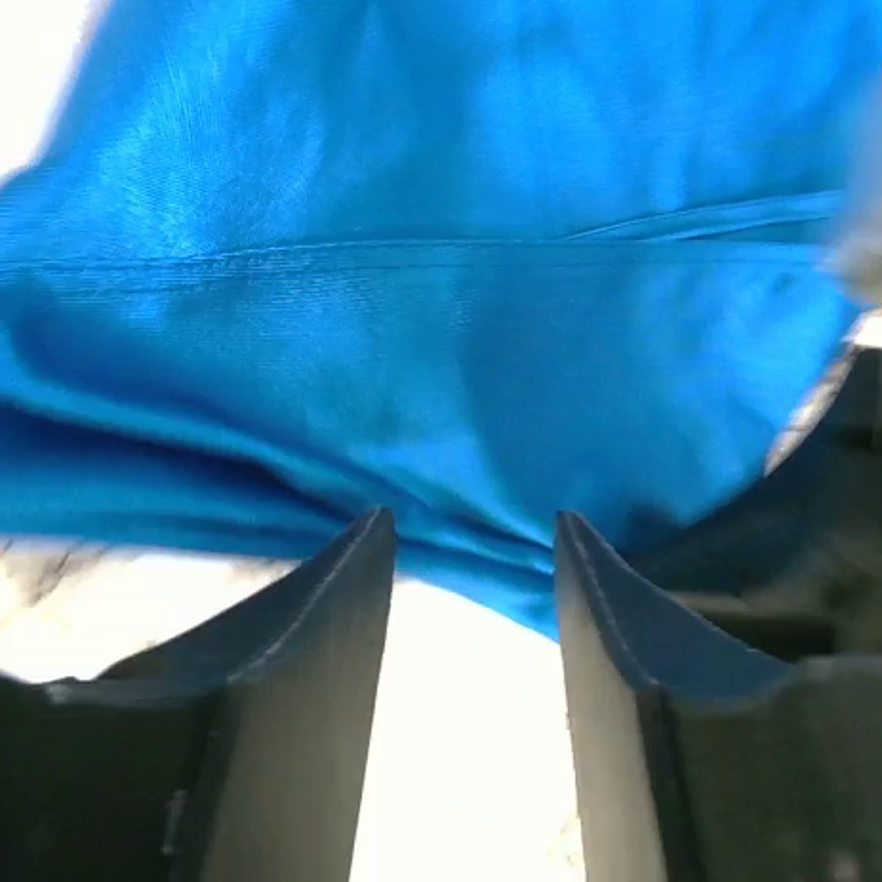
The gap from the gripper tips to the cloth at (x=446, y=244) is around 0.069 m.
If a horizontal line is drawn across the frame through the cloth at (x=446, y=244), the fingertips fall below it.
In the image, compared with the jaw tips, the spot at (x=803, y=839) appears lower.
